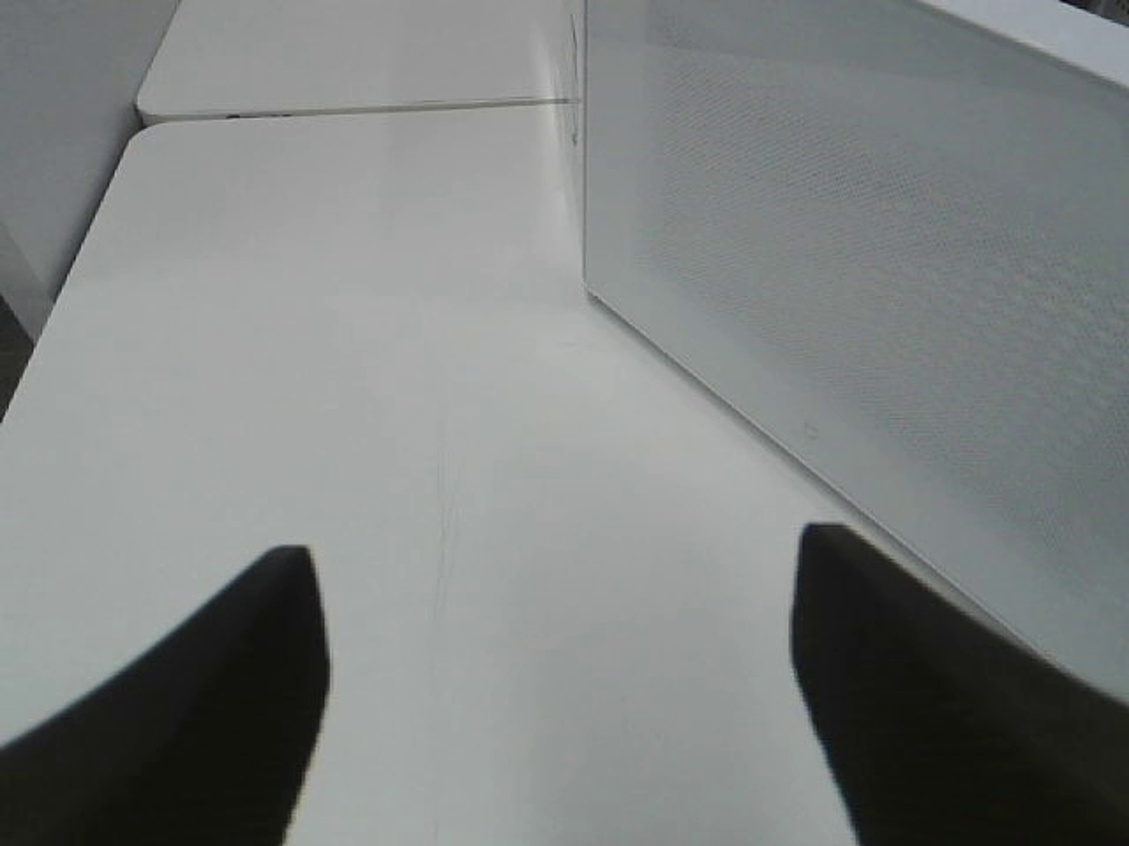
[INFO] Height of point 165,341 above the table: 0.0 centimeters
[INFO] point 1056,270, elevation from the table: 19.0 centimeters
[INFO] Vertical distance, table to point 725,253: 11.0 centimeters
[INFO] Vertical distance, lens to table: 39.0 centimeters
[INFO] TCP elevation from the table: 27.8 centimeters
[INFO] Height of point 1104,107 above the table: 24.5 centimeters
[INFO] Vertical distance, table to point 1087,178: 22.4 centimeters
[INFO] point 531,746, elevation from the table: 0.0 centimeters
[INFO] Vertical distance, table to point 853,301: 12.9 centimeters
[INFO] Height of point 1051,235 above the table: 20.1 centimeters
